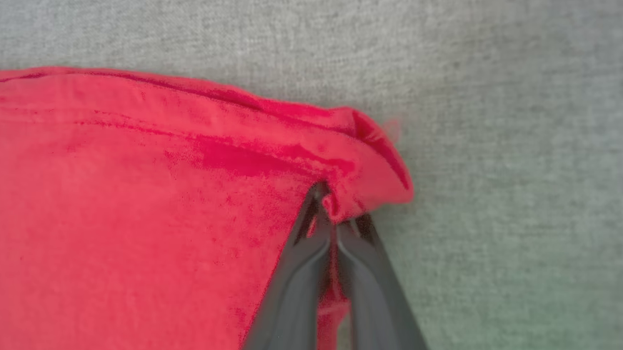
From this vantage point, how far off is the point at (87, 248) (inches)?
about 4.9 in
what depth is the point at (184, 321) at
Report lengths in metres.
about 0.112 m
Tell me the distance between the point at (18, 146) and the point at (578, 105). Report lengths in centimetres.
about 18.3 cm
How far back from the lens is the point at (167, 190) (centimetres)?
about 11.3 cm
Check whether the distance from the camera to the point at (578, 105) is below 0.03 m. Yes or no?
no
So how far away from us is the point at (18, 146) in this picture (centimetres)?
about 13.3 cm
